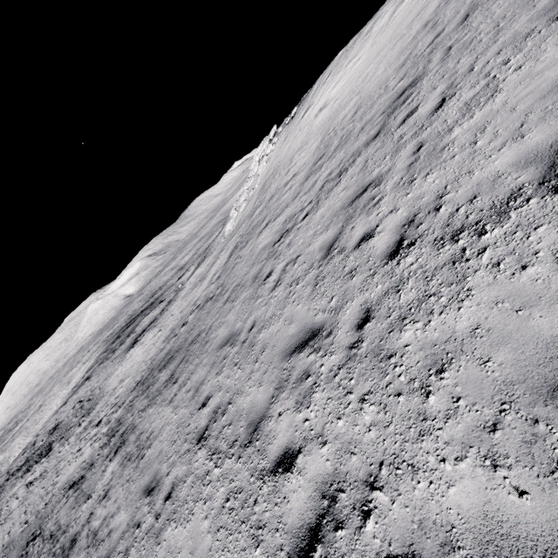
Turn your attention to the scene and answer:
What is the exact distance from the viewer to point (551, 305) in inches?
98.6

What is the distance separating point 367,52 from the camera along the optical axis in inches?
569

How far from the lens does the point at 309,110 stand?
1780 centimetres

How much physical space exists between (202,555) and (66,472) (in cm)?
1966

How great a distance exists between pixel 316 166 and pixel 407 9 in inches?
360

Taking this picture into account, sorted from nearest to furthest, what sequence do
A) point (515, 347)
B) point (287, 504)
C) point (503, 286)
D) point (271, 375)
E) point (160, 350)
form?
1. point (515, 347)
2. point (503, 286)
3. point (287, 504)
4. point (271, 375)
5. point (160, 350)

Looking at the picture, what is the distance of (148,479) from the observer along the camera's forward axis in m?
7.56

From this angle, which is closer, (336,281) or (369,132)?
(336,281)

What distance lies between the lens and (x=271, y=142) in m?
24.3

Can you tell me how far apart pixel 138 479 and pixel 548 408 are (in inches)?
393

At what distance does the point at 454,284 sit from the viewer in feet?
11.2

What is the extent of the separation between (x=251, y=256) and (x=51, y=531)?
15.2 m

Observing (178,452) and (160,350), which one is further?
(160,350)

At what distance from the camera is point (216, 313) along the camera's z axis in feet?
38.8

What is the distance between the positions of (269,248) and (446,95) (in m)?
6.79

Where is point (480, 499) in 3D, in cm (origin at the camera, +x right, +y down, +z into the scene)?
(157, 171, 217)

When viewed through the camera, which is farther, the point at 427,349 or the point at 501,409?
the point at 427,349

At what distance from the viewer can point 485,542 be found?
2023 mm

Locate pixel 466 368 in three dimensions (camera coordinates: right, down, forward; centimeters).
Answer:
(186, 89, 278)

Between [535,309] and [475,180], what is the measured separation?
92.8 inches

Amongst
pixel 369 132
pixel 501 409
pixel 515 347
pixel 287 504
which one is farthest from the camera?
pixel 369 132

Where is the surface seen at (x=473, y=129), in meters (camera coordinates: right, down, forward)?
(3.37, -2.59, 4.83)

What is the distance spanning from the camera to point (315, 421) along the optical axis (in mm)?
3971
